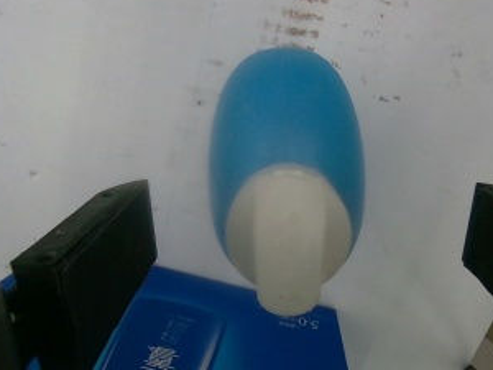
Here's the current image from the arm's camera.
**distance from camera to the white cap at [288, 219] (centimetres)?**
8.6 centimetres

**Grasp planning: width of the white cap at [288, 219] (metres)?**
0.031 metres

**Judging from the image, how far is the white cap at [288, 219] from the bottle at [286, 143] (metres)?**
0.027 metres

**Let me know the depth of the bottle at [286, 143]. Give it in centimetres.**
10.4 centimetres

